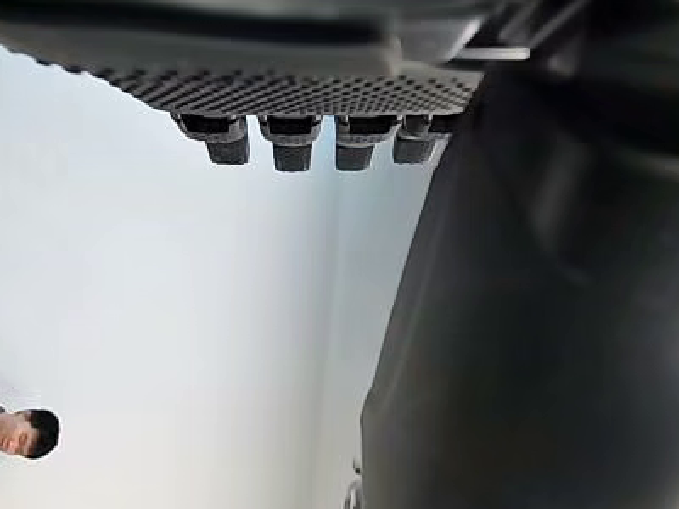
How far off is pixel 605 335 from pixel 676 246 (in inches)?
0.40

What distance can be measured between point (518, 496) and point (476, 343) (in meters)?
0.02

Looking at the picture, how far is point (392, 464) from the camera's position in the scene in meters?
0.07

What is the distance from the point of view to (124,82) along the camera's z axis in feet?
0.23

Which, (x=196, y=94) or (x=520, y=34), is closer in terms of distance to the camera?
(x=520, y=34)

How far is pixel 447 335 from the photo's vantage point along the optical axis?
0.201 ft

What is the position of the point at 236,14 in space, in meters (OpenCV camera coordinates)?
(-0.010, -0.024, 0.049)

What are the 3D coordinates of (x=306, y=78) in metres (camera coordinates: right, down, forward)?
(-0.004, -0.022, 0.064)

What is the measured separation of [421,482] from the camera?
0.07m

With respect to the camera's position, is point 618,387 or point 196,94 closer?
point 618,387

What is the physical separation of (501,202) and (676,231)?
0.01 m

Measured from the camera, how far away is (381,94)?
7.0 cm

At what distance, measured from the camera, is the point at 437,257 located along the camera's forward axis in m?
0.06

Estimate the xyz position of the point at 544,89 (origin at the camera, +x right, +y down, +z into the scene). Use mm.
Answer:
(20, -17, 52)

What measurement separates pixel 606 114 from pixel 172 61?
0.154ft

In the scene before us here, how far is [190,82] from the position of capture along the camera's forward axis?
0.07 meters

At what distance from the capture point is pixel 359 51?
5.4 centimetres

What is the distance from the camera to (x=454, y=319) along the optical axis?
0.06 meters

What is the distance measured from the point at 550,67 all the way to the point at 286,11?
0.03 meters

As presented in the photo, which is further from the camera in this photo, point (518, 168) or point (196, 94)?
point (196, 94)
